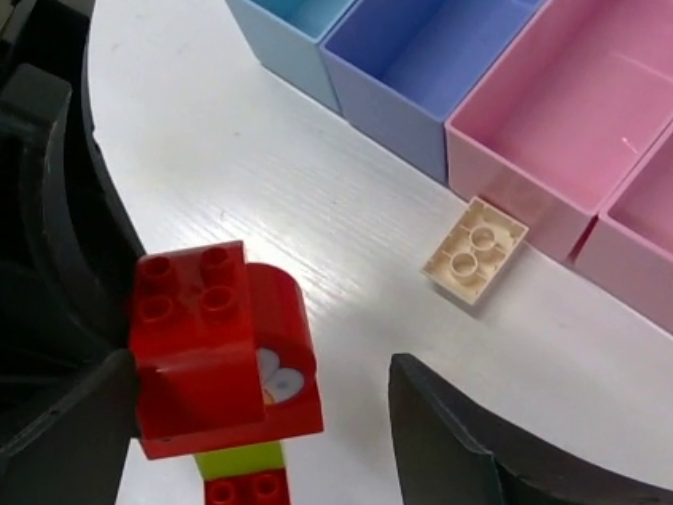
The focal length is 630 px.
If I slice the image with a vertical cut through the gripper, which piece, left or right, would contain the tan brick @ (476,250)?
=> right
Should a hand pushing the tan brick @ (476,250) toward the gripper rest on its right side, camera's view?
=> yes
